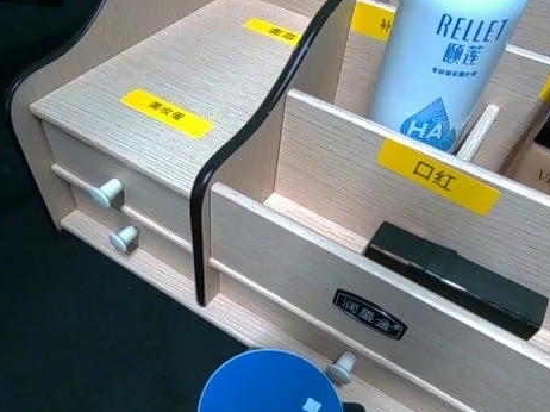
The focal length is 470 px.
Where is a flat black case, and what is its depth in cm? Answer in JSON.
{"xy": [460, 280], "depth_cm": 20.0}
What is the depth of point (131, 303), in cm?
25.9
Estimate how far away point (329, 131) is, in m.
0.207
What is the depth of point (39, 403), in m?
0.224
